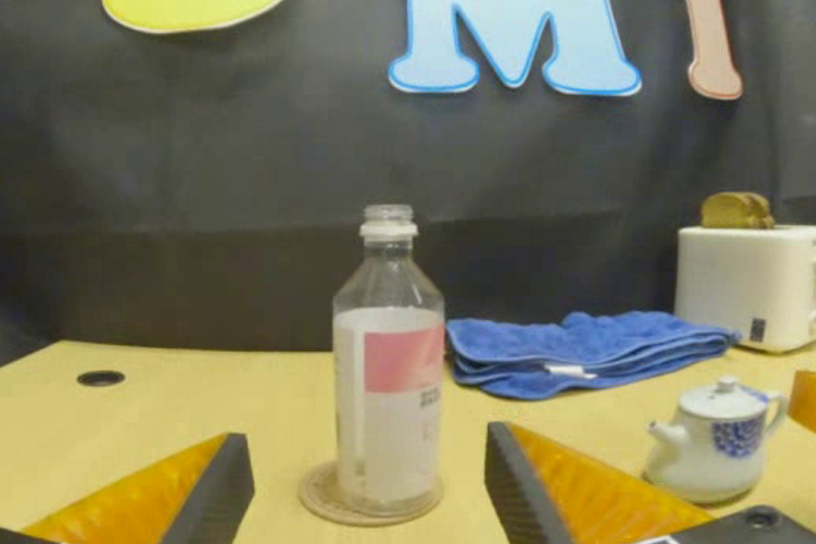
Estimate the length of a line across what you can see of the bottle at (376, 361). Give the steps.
Real size ≈ 5.6 cm
Edge pixels: (335, 361), (441, 361)
Size in the image = 441 - 335 = 106 px
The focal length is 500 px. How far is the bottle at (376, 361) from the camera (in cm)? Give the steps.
Depth = focal length · real size / size in the image = 500 · 5.6 / 106 = 26.4 cm
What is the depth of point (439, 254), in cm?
63.9
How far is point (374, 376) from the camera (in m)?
0.25
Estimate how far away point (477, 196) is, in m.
0.64
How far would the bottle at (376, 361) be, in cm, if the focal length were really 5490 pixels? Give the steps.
Depth = focal length · real size / size in the image = 5490 · 5.6 / 106 = 290.0 cm
